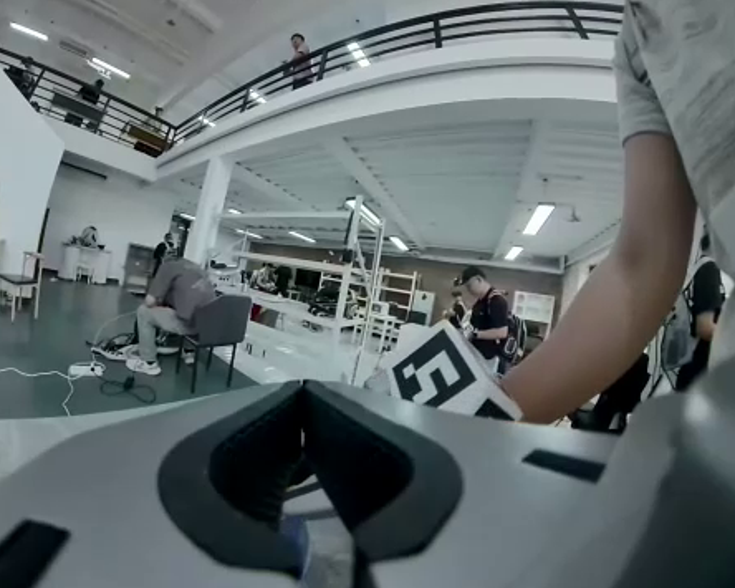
Prompt: How far off is the spot at column 348, row 33 from whoever took this picture?
Response: 10.1 ft.

Prompt: Compute the depth of the spot at column 247, row 363 in camera coordinates.
Response: 8.9 ft.

Prompt: Please determine how far apart the spot at column 348, row 33 and the spot at column 176, row 96 are.
Response: 14.4 ft.

Prompt: How far from the camera would you say the spot at column 528, row 196 is?
Response: 9.5 ft.

Prompt: depth of the spot at column 176, row 96
Response: 12.0 ft.

